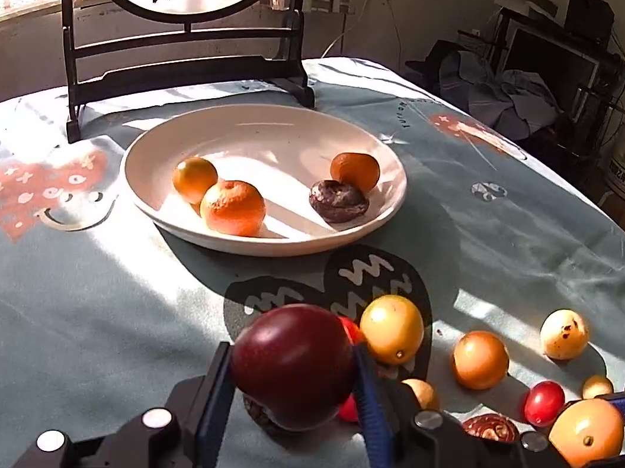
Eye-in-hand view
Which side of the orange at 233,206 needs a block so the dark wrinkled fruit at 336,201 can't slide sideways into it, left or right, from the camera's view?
right

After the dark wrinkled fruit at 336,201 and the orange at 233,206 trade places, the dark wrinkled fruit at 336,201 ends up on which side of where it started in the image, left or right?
left

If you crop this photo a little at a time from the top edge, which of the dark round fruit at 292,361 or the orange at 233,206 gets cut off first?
the orange

